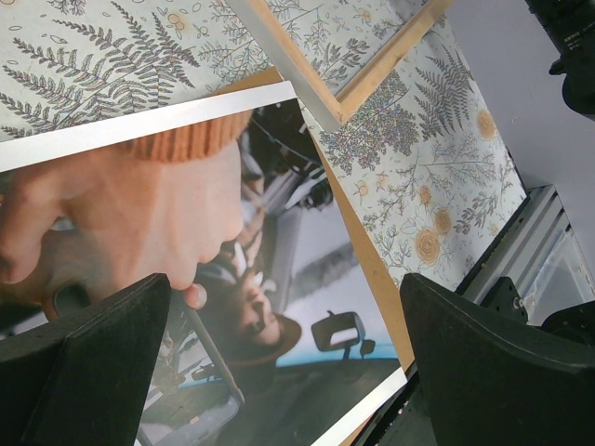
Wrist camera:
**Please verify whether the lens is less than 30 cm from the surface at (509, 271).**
No

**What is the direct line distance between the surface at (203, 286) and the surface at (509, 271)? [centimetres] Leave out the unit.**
41.1

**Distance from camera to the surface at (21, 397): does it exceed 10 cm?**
No

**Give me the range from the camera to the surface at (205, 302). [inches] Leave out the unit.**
11.2

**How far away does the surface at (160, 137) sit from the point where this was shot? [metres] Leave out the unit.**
0.282

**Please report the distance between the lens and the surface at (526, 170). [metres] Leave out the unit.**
0.634

